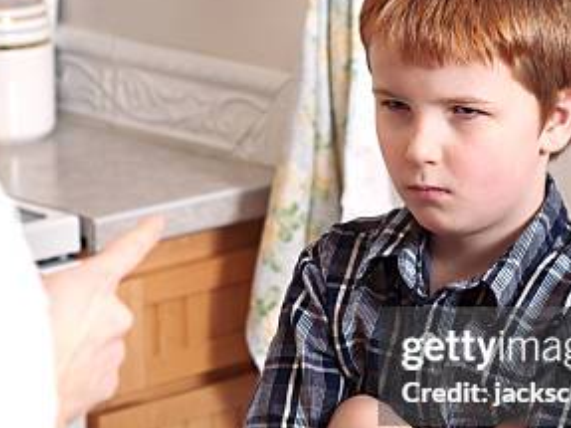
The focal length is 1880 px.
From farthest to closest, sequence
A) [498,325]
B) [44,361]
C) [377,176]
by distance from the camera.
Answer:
[377,176] > [498,325] > [44,361]

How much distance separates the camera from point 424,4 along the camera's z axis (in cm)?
144

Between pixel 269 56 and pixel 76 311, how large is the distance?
1.51 meters

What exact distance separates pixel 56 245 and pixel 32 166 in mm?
343

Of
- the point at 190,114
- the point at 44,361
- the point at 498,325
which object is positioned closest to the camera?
the point at 44,361

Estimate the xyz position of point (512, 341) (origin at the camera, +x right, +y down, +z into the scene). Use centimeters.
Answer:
(17, 10, 143)

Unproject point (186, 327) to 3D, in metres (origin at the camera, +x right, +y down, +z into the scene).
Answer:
(-0.13, 0.15, 2.43)

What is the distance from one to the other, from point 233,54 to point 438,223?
3.85 ft

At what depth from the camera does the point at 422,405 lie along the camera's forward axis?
1.43m

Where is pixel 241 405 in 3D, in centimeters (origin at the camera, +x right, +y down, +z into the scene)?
(-6, 25, 250)

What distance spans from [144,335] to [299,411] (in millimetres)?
925

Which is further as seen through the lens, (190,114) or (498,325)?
(190,114)

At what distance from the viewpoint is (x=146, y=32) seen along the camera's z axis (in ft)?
8.96

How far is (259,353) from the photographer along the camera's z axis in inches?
93.9

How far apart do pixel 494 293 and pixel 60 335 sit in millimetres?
476

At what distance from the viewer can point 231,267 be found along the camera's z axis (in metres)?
2.45

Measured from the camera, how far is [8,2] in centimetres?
274

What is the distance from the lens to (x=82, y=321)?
1.04m

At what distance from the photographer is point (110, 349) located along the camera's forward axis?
107cm

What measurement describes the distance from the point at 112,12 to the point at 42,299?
1893mm

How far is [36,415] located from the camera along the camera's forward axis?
3.01ft

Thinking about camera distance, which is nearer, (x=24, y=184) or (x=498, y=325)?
(x=498, y=325)

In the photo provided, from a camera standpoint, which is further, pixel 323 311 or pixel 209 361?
pixel 209 361
